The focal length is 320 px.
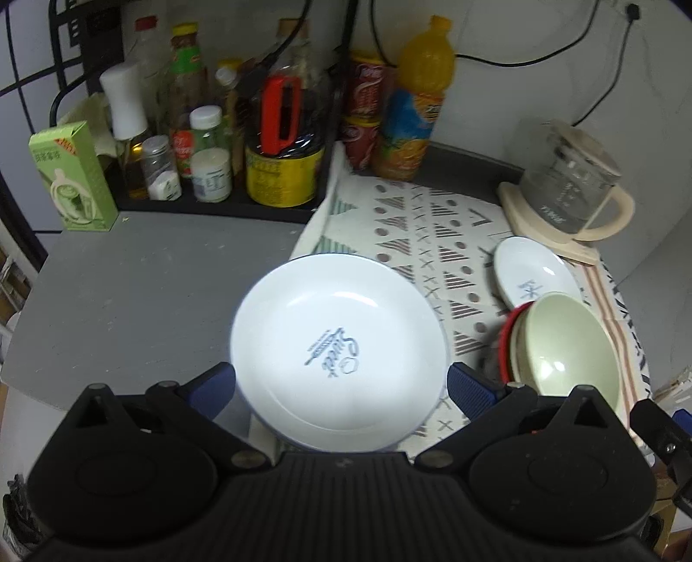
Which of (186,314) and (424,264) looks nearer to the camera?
(186,314)

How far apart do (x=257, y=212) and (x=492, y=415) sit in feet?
1.262

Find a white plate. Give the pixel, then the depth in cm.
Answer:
(340, 350), 31.8 cm

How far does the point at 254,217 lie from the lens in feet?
1.342

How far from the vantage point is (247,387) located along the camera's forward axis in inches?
10.19

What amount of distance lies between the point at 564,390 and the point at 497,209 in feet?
1.104

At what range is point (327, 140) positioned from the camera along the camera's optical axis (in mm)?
315

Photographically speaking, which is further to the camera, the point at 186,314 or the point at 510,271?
the point at 510,271

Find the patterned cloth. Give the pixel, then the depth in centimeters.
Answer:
[437, 225], 46.1 centimeters

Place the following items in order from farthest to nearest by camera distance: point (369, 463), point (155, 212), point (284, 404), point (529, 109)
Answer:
point (529, 109) > point (155, 212) > point (284, 404) > point (369, 463)

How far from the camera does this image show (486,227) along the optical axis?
0.477 metres

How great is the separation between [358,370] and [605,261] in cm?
63.8

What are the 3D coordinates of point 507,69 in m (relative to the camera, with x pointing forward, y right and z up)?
(0.392, 0.272, 0.362)

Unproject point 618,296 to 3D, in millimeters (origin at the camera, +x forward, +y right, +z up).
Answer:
(460, 540, -18)

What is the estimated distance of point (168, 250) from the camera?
1.195 ft

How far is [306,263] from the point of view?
0.332 metres

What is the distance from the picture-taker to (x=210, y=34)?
1.123 ft

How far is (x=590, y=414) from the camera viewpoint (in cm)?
7.0

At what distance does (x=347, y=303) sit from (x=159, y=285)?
0.221 m

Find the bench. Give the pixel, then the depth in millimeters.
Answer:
(129, 276), 334 millimeters
